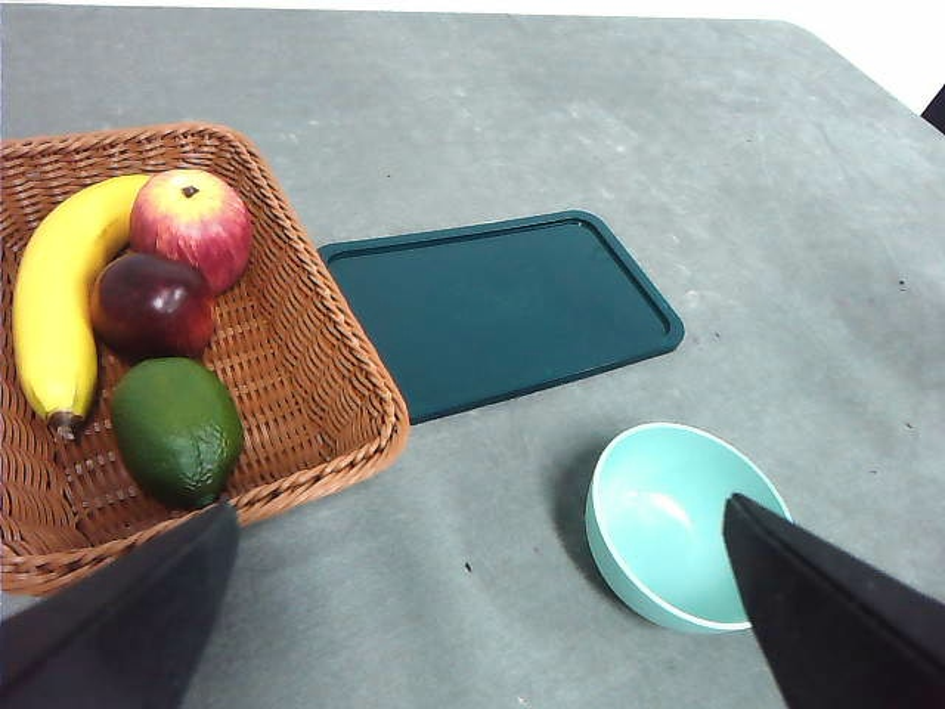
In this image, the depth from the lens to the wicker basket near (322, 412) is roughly 15.6 inches.
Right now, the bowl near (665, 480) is 13.0 inches from the gripper tips.
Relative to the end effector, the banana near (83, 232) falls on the left.
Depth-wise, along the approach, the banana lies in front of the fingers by 11.4 inches.
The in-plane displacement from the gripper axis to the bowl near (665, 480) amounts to 4.5 inches to the right and 6.1 inches down.
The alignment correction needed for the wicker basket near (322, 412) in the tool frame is 3.8 inches to the left and 3.9 inches down.
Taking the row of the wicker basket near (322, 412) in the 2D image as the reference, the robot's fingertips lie below it.
